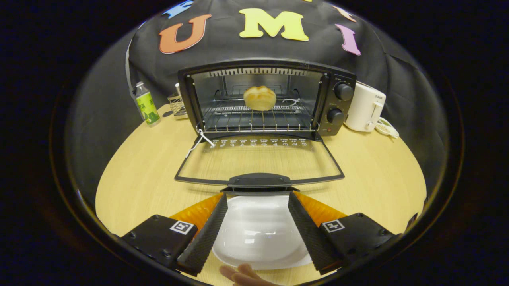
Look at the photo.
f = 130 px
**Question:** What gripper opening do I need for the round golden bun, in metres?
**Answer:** 0.06 meters.

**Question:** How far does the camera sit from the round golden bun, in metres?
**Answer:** 0.23 meters.

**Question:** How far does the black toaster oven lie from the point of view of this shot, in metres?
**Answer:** 0.20 meters.

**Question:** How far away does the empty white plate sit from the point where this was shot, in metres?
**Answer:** 0.14 meters.

